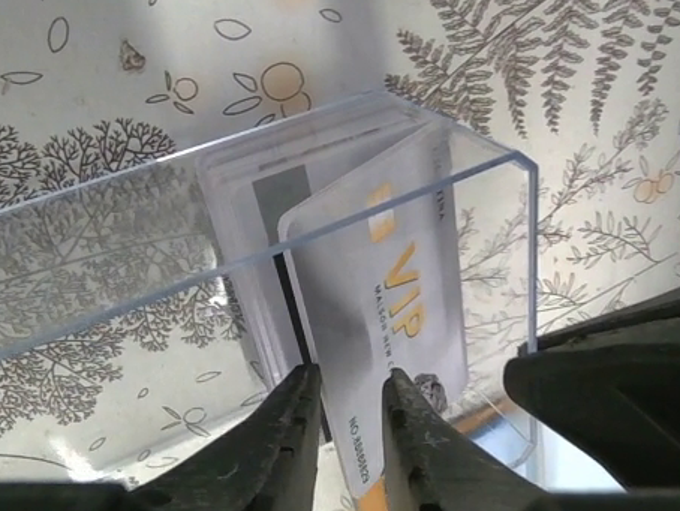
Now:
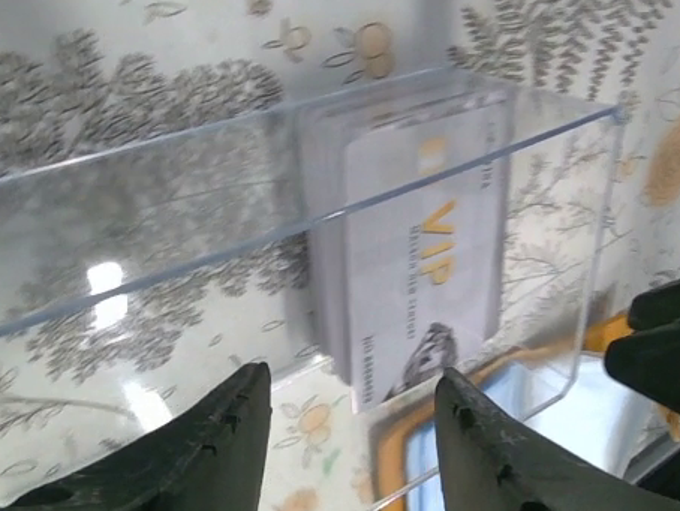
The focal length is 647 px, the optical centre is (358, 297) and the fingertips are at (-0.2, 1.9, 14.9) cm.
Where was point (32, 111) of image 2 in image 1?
out of view
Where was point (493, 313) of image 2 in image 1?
[466, 357]
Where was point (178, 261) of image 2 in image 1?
[87, 315]
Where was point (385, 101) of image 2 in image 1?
[294, 140]
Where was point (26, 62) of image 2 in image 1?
out of view
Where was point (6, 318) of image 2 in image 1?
out of view
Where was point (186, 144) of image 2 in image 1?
[71, 206]
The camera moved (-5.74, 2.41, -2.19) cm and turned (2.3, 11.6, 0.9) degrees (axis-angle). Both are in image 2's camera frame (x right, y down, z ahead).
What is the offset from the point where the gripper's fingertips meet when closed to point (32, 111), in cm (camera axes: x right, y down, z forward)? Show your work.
Same point in image 1: out of view, so can't triangulate
Depth by eye: about 13.9 cm
Right of the camera = (x - centre x) * depth / focal length = (32 - 358) * 13.9 / 647 = -7.0 cm
Down from the camera = (y - centre y) * depth / focal length = (111 - 297) * 13.9 / 647 = -4.0 cm
Offset = (right, down, depth) - fingertips = (-7.0, -4.0, 13.9) - (-0.2, 1.9, 14.9) = (-6.8, -5.9, -1.0) cm
Between the fingers? no
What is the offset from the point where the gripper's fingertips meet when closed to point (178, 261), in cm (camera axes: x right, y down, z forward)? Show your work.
Same point in image 1: (87, 315)
Lens distortion: small
Without the rotation = (87, 315) rotated by (-2.3, -11.6, -0.9) degrees = (-84, 351)
Shift in x = -84 - 178 = -262 px
Pixels from centre = -84 - 358 = -442 px
Depth = (focal length * move right - pixels from centre * move ahead) / shift = (647 * (-5.74) - (-442) * (-2.19)) / (-262) = (-3713.78 - 967.98) / (-262) = -4681.76 / (-262) = 17.9 cm
Right of the camera = (x - centre x) * depth / focal length = (178 - 358) * 17.9 / 647 = -5.0 cm
Down from the camera = (y - centre y) * depth / focal length = (261 - 297) * 17.9 / 647 = -1.0 cm
Offset = (right, down, depth) - fingertips = (-5.0, -1.0, 17.9) - (-0.2, 1.9, 14.9) = (-4.8, -2.9, 3.0) cm
Between the fingers? no
